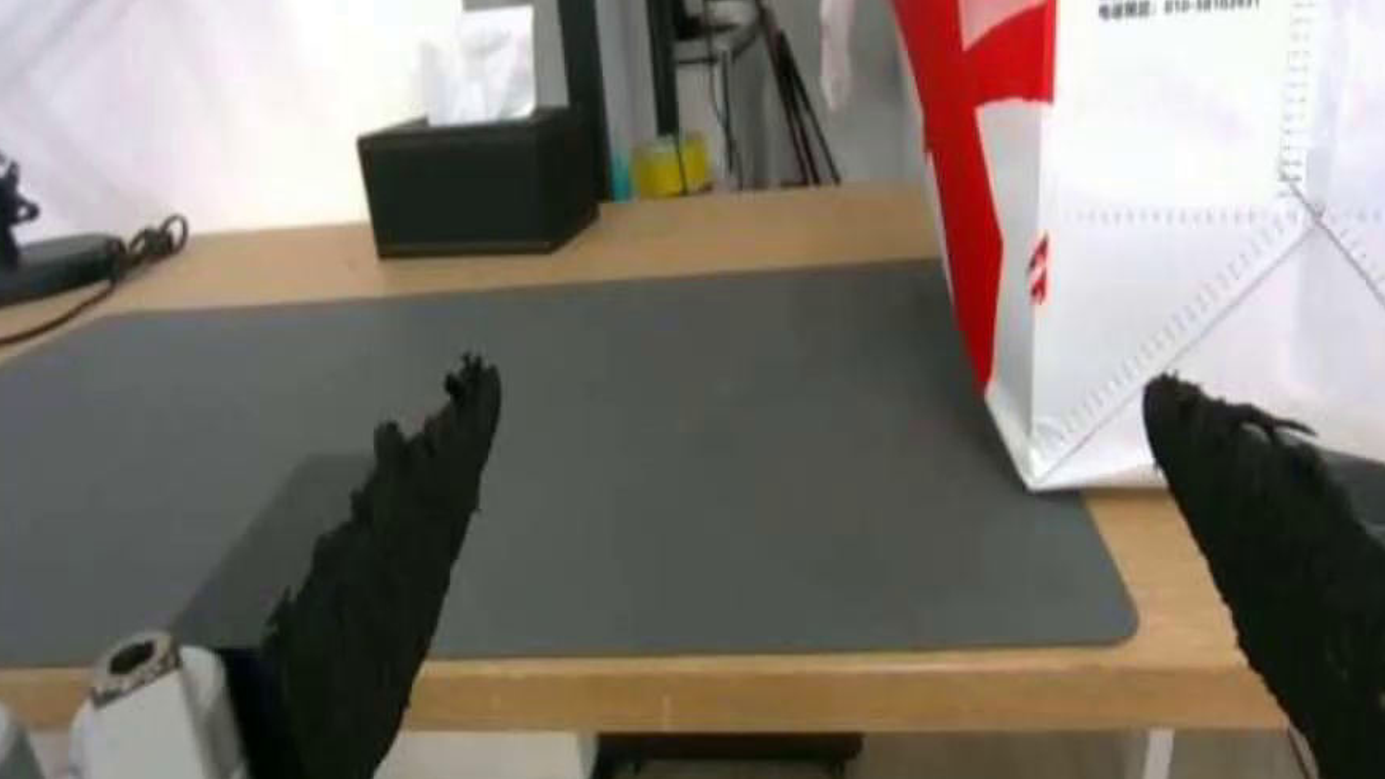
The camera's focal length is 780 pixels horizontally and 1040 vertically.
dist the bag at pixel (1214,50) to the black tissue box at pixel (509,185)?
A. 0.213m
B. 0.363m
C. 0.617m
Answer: C.
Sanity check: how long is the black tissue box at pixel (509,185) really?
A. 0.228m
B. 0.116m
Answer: A.
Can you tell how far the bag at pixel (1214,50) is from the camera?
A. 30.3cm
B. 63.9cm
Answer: A.
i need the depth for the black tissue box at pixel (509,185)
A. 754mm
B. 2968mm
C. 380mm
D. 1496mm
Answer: A.
